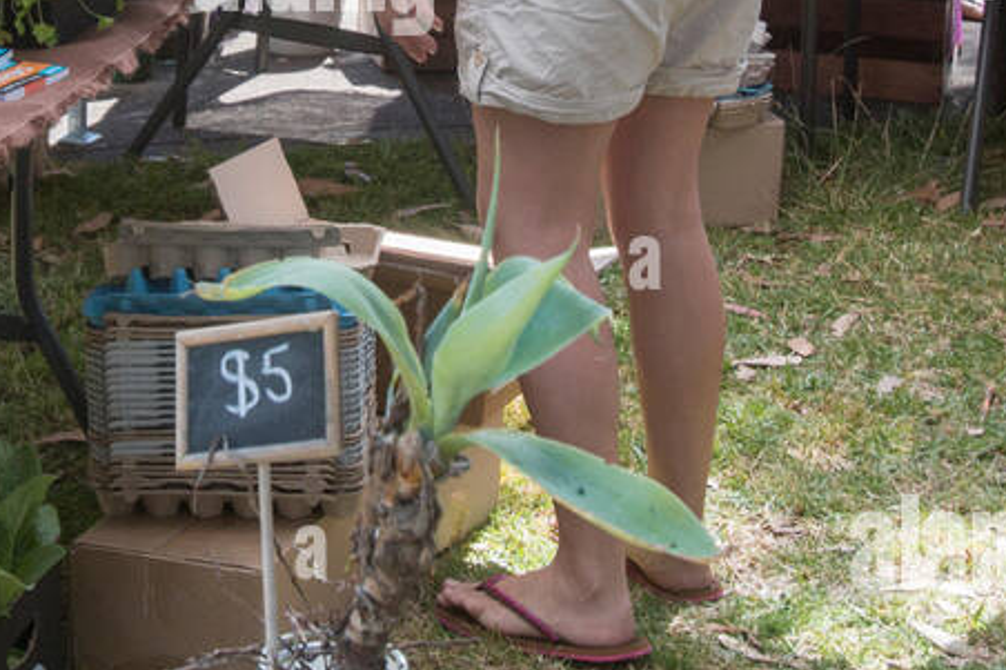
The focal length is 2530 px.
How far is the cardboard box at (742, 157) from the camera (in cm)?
511.3
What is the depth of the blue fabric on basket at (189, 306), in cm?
346.5
